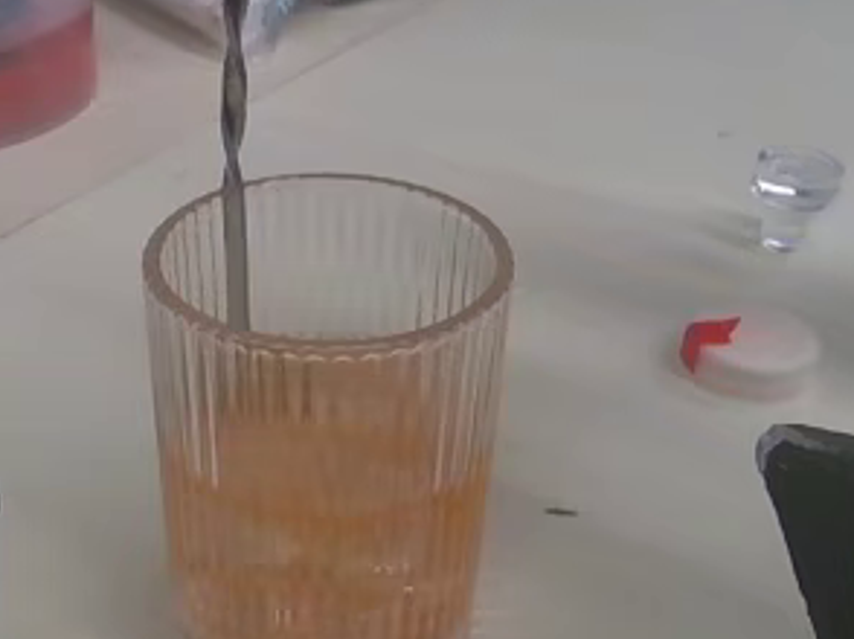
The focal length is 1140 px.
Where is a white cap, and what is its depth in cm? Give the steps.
Pixel: (756, 355)
Edges: (681, 354), (820, 354)
Size in the image = 820 - 681 = 139 px
True size ~ 3.9 cm
Distance = focal length * true size / size in the image = 1140 * 3.9 / 139 = 32.0 cm
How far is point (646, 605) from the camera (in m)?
0.251
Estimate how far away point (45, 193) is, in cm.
43.6
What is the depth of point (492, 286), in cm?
19.9
